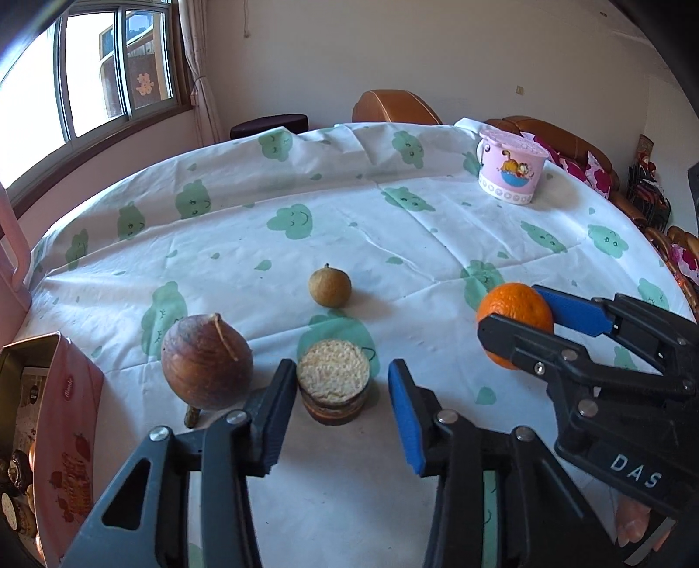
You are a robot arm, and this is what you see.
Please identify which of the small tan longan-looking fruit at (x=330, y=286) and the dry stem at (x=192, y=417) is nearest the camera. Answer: the dry stem
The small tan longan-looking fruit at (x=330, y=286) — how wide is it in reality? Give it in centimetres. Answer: 3 centimetres
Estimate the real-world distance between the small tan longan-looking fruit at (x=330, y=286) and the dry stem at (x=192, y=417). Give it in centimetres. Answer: 11 centimetres
